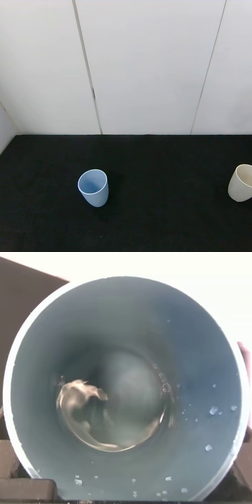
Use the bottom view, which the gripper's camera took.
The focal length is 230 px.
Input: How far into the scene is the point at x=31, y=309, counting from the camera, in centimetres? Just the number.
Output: 35.3
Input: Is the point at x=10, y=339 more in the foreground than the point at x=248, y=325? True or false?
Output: True.
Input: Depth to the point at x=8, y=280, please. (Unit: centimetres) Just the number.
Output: 35.4
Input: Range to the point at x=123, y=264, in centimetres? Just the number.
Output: 39.2
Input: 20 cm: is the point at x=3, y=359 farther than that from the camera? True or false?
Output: True.
